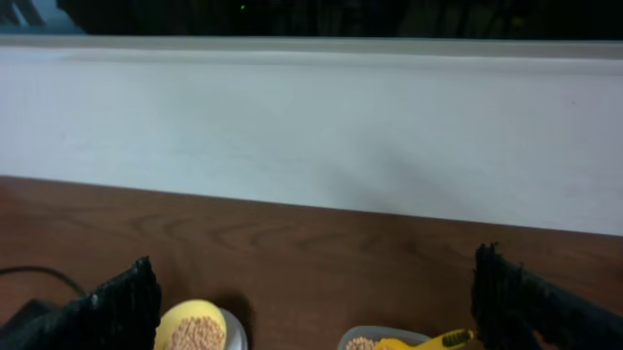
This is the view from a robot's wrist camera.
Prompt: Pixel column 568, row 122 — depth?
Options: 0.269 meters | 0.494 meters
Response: 0.494 meters

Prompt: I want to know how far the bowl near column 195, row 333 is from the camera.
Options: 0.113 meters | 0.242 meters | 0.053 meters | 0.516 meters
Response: 0.516 meters

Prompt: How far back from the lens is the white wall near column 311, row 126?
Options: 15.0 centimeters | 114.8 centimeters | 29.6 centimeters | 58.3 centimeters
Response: 58.3 centimeters

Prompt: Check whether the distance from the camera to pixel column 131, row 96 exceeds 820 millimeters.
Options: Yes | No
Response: No

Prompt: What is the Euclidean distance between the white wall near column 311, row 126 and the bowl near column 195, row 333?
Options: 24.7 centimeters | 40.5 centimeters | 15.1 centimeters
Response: 40.5 centimeters

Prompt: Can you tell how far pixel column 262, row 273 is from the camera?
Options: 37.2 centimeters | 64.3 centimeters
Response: 64.3 centimeters

